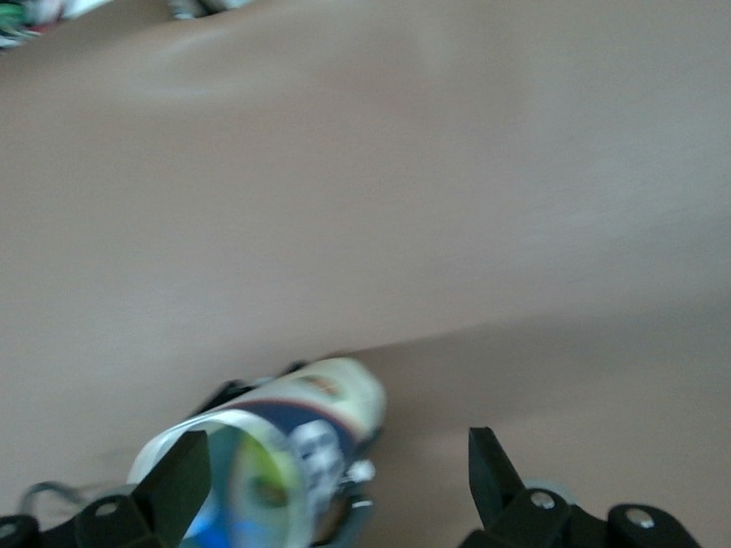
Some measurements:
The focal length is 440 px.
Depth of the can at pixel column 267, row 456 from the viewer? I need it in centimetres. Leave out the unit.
17.5
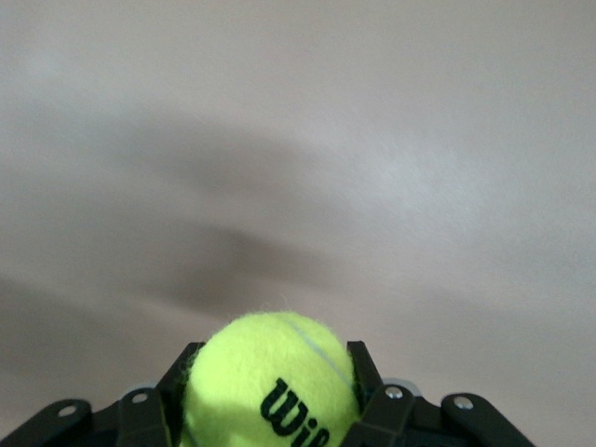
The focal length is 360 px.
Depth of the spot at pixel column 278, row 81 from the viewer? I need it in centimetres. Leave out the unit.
26.3
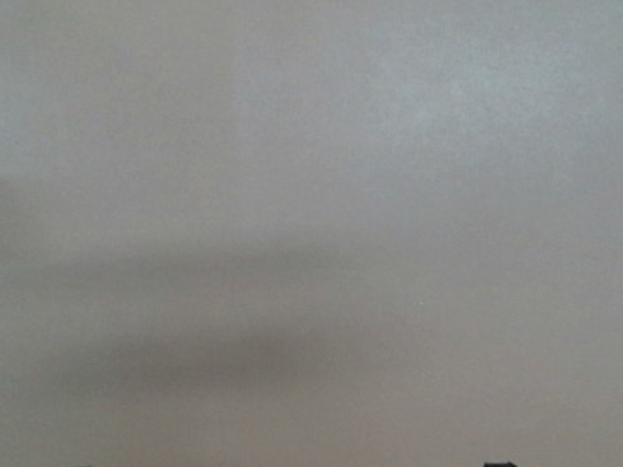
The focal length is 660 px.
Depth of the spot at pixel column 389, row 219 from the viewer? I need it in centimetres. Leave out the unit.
60.6
